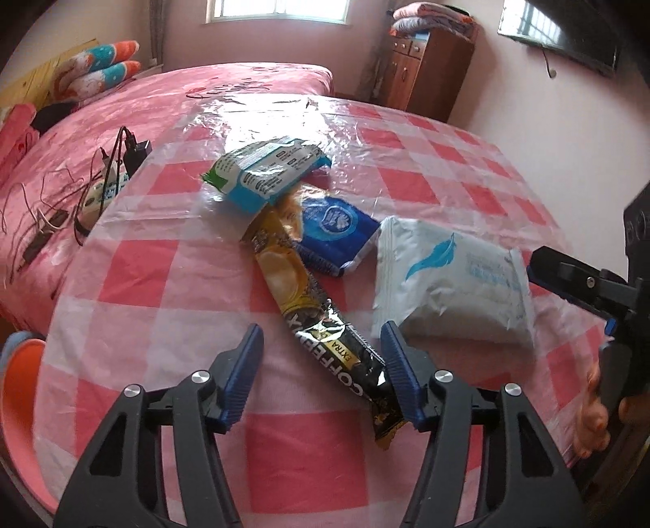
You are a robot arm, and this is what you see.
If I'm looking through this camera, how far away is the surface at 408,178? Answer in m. It's 0.245 meters away.
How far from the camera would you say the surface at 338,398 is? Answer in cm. Roughly 11.3 centimeters from the viewpoint.
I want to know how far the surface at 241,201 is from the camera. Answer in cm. The camera is 16.7 centimeters from the surface at 241,201.
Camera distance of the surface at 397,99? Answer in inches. Depth: 56.8 inches.
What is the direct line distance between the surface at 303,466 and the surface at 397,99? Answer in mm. Looks like 1950 millimeters.
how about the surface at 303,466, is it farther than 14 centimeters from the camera nope
